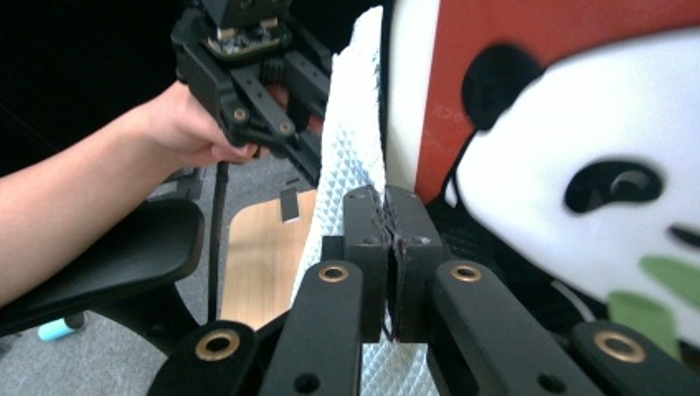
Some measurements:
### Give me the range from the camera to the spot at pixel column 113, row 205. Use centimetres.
approx. 28.9 cm

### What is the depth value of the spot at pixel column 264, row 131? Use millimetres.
approx. 181 mm

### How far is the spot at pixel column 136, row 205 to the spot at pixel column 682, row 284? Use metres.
approx. 0.342 m

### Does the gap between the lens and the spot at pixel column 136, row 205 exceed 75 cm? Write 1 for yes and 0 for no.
0

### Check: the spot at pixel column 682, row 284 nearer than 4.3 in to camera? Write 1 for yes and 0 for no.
1

